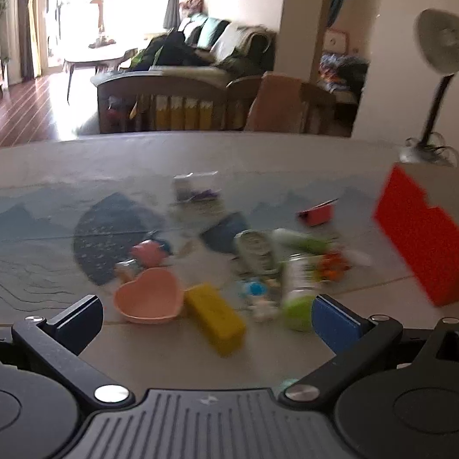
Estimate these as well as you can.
[INFO] the small yellow box at (224, 328) → the cardboard box at (455, 227) length (inches): 12
